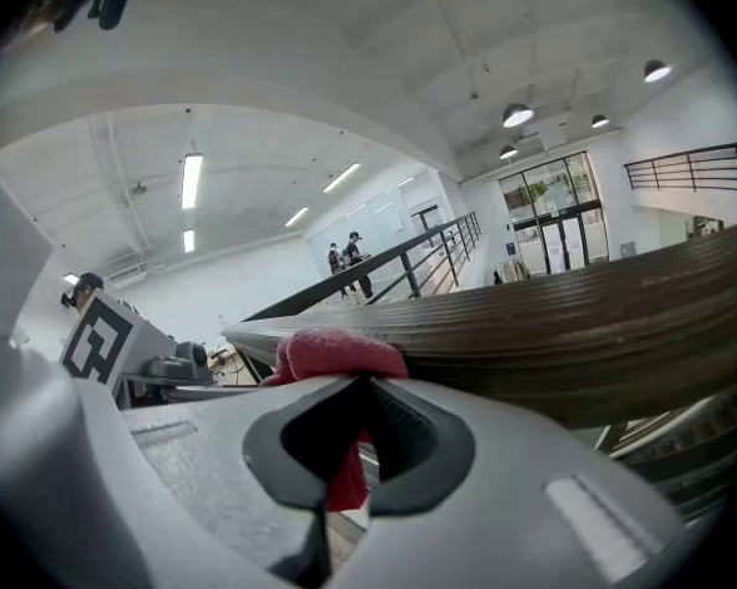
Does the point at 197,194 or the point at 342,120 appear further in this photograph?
the point at 197,194

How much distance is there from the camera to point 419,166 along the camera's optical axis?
12.689 feet

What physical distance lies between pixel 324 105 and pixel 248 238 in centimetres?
558.0

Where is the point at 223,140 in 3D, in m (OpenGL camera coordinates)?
(-2.274, 2.357, -1.954)

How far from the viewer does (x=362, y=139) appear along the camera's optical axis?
3.54m

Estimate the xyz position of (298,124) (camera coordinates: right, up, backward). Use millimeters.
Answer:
(-1206, 2921, -2429)

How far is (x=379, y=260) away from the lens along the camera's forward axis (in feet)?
3.95

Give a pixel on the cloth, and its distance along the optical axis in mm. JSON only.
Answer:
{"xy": [330, 357], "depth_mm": 121}

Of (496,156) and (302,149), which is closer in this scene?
(302,149)

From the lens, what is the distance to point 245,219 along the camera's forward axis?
5058 millimetres

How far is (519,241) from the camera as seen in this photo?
5604 mm

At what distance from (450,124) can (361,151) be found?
2.37 metres

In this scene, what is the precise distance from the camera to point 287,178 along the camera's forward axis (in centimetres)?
404.0

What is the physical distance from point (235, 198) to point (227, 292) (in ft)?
9.01

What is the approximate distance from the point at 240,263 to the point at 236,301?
1.18m

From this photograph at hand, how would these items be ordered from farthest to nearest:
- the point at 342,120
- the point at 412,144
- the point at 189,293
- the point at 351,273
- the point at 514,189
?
the point at 514,189 → the point at 189,293 → the point at 412,144 → the point at 342,120 → the point at 351,273

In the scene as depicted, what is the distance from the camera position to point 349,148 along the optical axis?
3.75m

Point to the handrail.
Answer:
(558, 335)

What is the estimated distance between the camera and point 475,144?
4609 millimetres
